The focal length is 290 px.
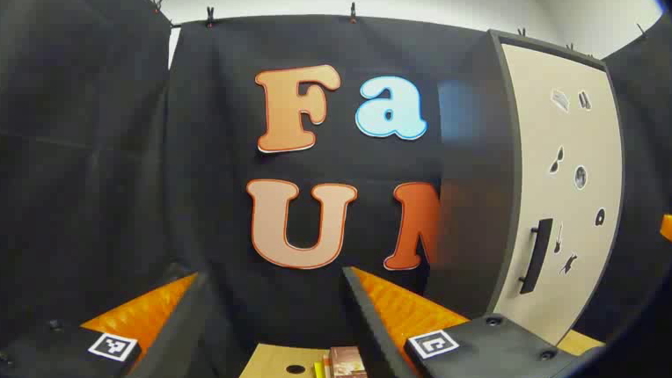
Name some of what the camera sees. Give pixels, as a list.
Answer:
- cabinet (561, 196)

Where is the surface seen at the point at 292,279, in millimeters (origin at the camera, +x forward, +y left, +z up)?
(909, 133, -356)

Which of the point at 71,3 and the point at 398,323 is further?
the point at 71,3

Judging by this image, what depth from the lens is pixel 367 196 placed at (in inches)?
35.59

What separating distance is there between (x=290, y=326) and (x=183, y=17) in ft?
4.984

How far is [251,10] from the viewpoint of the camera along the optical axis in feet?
3.053

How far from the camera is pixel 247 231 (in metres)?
0.903

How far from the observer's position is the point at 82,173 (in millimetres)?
460

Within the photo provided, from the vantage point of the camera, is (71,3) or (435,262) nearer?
(71,3)

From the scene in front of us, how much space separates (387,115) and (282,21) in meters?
0.603

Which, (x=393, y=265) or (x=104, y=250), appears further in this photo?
(x=393, y=265)

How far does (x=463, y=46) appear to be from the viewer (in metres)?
0.956

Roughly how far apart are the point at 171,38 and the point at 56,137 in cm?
77.3

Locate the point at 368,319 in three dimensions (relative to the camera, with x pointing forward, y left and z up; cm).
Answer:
(11.2, -1.7, -6.6)

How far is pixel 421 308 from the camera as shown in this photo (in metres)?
0.118

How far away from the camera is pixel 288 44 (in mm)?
918

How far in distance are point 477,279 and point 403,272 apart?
0.420 metres

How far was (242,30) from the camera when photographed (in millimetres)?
910
